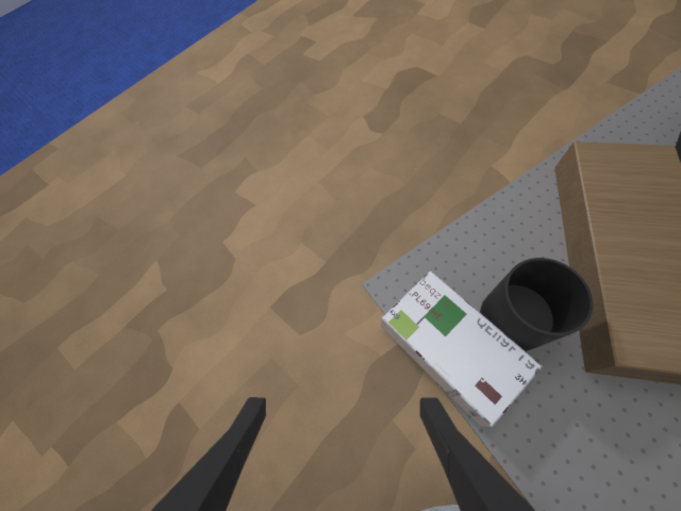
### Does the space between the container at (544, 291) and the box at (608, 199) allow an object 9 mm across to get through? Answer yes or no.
yes

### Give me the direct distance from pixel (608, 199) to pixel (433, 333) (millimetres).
134

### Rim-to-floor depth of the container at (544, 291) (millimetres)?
36

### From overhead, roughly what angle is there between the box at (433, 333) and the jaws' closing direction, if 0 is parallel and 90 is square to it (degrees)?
47

